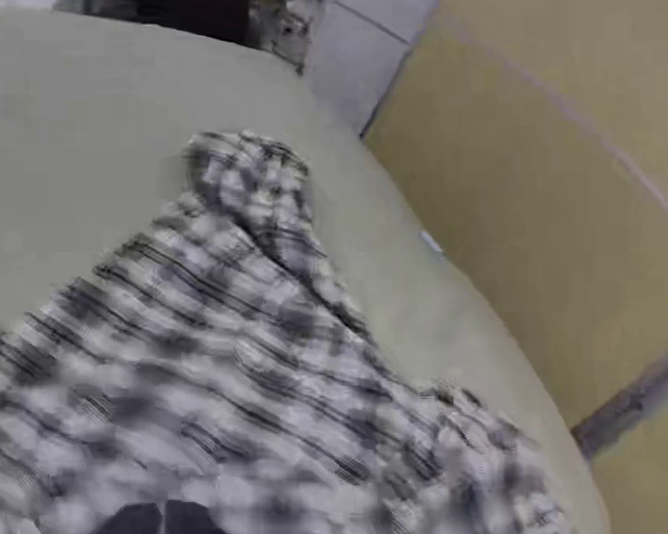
(1) The spot at (343, 459) is how far from the spot at (7, 247) (cm)? Just the number.
Solution: 32
(2) So how far is the spot at (250, 345) from the spot at (156, 248) (cm)? Just the number.
Solution: 12
(3) How far does the camera sit from the spot at (343, 459) (cm)? Just the number.
Solution: 30
